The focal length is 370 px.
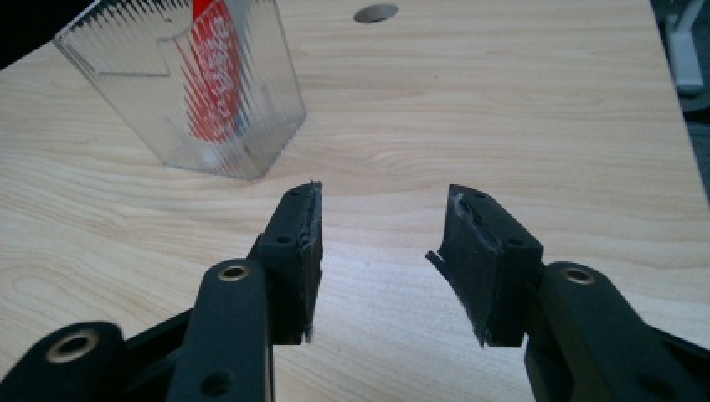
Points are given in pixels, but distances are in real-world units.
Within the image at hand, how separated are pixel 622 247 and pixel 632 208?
0.026 m

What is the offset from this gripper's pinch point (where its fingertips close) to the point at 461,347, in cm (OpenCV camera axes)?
(3.8, 5.7, 4.5)

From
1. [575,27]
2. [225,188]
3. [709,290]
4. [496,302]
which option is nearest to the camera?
[496,302]

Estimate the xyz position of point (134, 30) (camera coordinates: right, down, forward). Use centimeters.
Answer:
(-15.5, -12.0, 25.5)

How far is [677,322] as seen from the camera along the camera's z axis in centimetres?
14.7

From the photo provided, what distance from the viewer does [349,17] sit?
1.344 ft

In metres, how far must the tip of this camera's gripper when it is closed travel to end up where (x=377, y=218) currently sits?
0.101

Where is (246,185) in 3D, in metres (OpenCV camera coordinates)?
(-0.075, -0.011, 0.255)

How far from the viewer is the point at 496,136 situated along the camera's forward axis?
0.779 feet

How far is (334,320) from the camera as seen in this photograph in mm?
177

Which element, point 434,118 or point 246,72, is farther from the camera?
point 434,118

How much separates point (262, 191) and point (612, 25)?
1.016 ft

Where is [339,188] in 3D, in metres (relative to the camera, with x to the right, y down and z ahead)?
(-0.010, -0.008, 0.235)

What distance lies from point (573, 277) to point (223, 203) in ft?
0.725

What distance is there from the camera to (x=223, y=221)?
236mm

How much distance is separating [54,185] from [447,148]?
12.71 inches

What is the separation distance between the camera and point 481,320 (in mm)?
79

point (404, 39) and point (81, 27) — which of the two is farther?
point (404, 39)

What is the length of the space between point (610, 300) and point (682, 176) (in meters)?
0.186

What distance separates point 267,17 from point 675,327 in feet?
0.854

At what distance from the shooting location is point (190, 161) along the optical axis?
26.8 cm

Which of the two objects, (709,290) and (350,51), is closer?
(709,290)

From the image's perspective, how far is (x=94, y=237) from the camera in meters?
0.252

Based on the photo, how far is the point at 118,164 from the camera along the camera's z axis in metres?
0.305

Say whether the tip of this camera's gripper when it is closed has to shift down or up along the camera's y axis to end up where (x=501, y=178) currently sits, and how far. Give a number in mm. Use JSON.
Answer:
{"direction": "up", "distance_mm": 20}

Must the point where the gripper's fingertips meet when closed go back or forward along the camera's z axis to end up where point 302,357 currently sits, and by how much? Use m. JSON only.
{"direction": "forward", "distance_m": 0.056}

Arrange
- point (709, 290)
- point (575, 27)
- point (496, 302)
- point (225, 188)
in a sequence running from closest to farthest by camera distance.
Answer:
point (496, 302) → point (709, 290) → point (225, 188) → point (575, 27)
